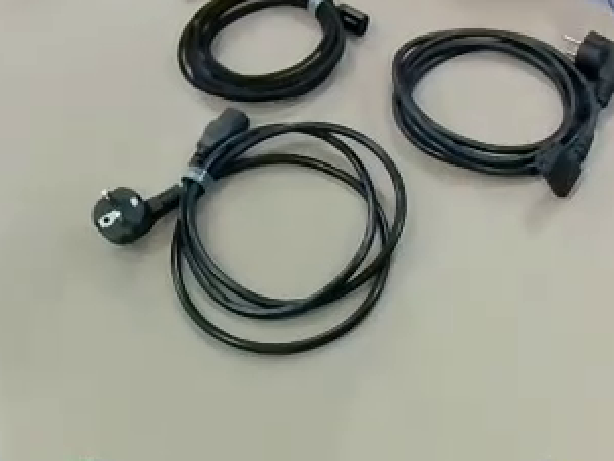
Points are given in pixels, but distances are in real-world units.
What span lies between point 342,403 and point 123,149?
26.9 centimetres

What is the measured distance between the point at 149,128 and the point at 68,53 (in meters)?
0.140

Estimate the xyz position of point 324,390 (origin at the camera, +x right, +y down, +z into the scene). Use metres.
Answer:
(0.011, 0.097, 0.440)

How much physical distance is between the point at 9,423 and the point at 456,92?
40.4 centimetres

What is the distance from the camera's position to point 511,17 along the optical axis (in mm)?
594

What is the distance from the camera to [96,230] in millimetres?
526

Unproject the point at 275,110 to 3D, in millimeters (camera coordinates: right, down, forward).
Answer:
(-24, -93, 564)

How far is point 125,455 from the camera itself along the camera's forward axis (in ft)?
1.420

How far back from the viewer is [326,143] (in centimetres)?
54.2

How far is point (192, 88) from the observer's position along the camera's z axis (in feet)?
1.931

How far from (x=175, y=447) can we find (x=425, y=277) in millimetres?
193

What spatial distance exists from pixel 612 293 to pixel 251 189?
0.259m

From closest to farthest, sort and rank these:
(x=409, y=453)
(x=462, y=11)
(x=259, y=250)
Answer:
(x=409, y=453)
(x=259, y=250)
(x=462, y=11)

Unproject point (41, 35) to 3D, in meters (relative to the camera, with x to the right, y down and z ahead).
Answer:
(-0.248, -0.192, 0.657)

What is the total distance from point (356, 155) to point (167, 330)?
7.05 inches

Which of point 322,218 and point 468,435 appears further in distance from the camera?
point 322,218

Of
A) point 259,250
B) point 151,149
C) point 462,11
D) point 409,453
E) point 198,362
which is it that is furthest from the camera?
point 462,11

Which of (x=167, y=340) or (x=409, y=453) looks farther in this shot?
(x=167, y=340)

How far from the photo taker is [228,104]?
573 mm

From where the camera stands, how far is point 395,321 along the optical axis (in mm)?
459

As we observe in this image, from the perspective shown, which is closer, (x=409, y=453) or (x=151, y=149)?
(x=409, y=453)

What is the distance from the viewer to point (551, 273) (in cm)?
46.5

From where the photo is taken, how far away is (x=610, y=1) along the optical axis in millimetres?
1863
